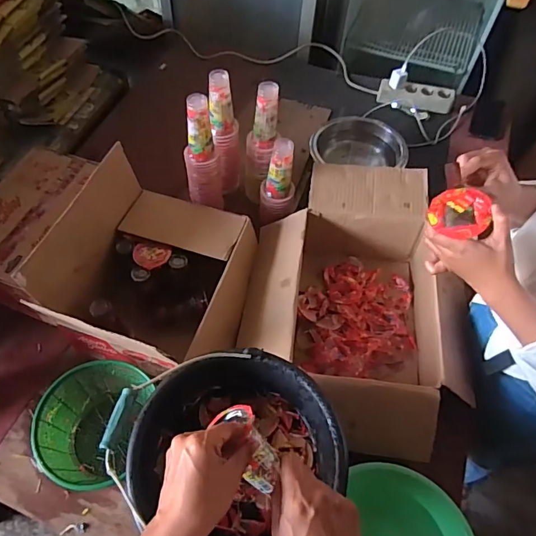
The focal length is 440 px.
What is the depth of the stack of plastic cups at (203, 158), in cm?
91.1
